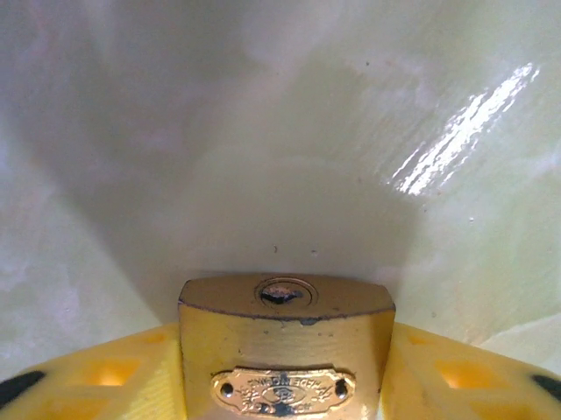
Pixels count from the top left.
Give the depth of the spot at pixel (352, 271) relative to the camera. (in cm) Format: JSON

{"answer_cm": 8.6}

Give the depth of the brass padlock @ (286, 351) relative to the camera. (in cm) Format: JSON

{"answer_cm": 7.3}

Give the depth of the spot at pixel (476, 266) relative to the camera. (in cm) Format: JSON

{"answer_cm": 8.4}

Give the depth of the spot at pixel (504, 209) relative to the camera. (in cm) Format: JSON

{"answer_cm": 7.9}

